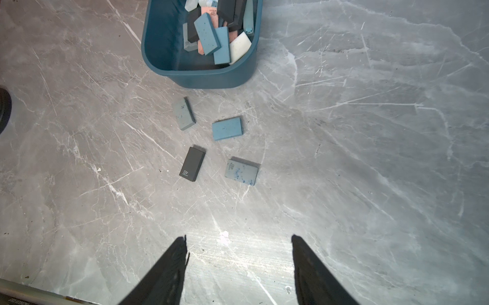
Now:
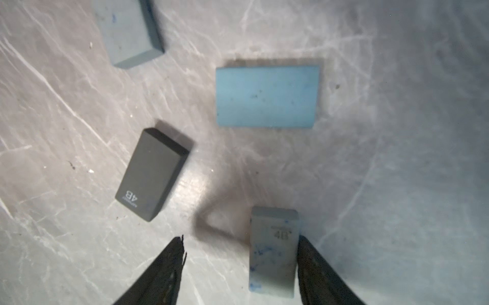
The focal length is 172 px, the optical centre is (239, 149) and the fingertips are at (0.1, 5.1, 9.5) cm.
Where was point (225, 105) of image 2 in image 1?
[215, 133]
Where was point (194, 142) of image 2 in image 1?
[206, 149]
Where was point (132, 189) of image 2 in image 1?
[186, 169]
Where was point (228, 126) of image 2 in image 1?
[217, 140]
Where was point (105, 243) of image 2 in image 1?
[171, 204]
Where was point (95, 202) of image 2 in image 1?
[168, 184]
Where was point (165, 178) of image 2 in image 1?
[197, 161]
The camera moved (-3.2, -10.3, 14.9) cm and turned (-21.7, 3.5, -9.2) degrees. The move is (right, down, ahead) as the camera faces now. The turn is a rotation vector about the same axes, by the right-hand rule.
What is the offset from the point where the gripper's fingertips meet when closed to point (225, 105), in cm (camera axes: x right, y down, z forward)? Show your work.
In image 1: (215, 133)
Lens distortion: small
With the camera's turn undone = (215, 133) rotated by (21.7, -3.5, 9.2) degrees = (209, 56)
Shift in y = 56 - 105 = -49 px
Pixels from centre = 56 - 149 = -93 px
Depth = (focal length * move down - pixels from centre * move ahead) / shift = (172 * (-10.3) - (-93) * 14.9) / (-49) = (-1771.6 - (-1385.7)) / (-49) = -385.9 / (-49) = 7.9 cm
Right of the camera = (x - centre x) * depth / focal length = (225 - 239) * 7.9 / 172 = -0.6 cm
Down from the camera = (y - centre y) * depth / focal length = (105 - 149) * 7.9 / 172 = -2.0 cm
Offset = (right, down, depth) - fingertips = (-0.6, -2.0, 7.9) - (0.1, 5.1, 9.5) = (-0.7, -7.1, -1.6) cm
Between the fingers? no
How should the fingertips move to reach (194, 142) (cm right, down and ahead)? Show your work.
In image 1: (206, 149)
Lens distortion: small
With the camera's turn undone = (206, 149) rotated by (21.7, -3.5, 9.2) degrees = (198, 73)
Shift in y = 73 - 142 = -69 px
Pixels from centre = 73 - 149 = -76 px
Depth = (focal length * move down - pixels from centre * move ahead) / shift = (172 * (-10.3) - (-76) * 14.9) / (-69) = (-1771.6 - (-1132.4)) / (-69) = -639.2 / (-69) = 9.3 cm
Right of the camera = (x - centre x) * depth / focal length = (194 - 239) * 9.3 / 172 = -2.4 cm
Down from the camera = (y - centre y) * depth / focal length = (142 - 149) * 9.3 / 172 = -0.4 cm
Offset = (right, down, depth) - fingertips = (-2.4, -0.4, 9.3) - (0.1, 5.1, 9.5) = (-2.5, -5.5, -0.2) cm
Between the fingers? no
